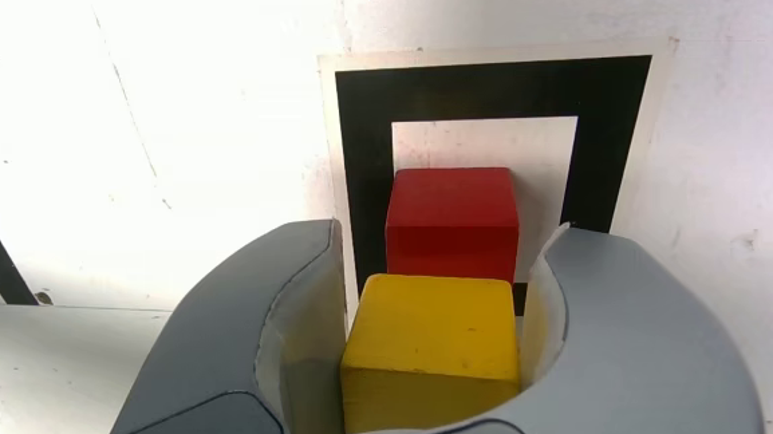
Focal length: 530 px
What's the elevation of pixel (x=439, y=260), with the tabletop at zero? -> 4.0 centimeters
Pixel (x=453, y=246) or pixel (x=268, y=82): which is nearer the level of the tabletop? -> Pixel (x=268, y=82)
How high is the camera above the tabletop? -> 17.5 centimeters
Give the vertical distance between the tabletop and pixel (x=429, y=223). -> 3.8 centimeters
